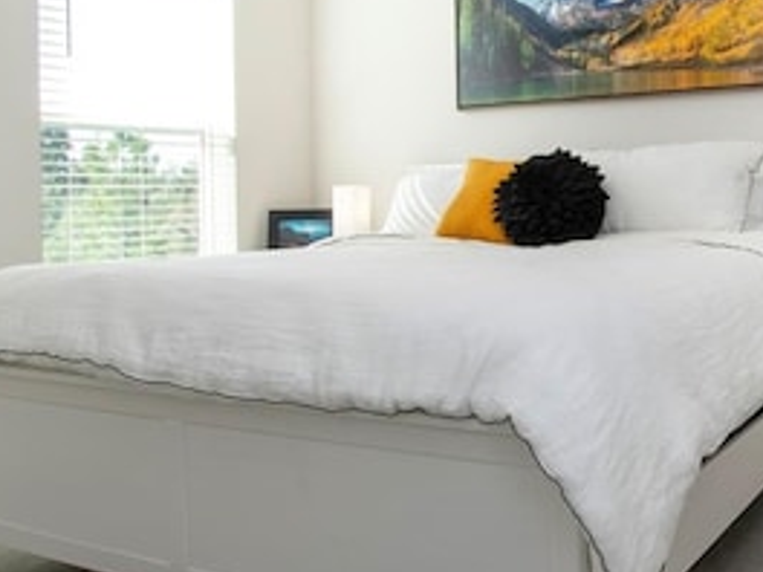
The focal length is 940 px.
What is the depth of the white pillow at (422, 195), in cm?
352.1
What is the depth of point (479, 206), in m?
3.117
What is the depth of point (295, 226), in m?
4.121
